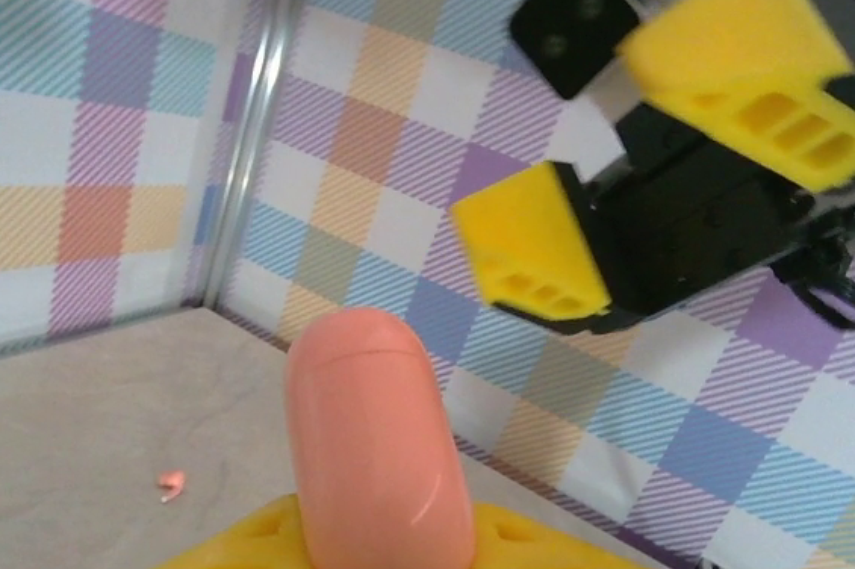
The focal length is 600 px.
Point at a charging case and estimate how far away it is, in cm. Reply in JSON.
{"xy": [376, 472], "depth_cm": 6.4}
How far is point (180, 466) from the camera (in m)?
0.533
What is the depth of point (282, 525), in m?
0.079
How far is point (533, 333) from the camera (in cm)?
71.9
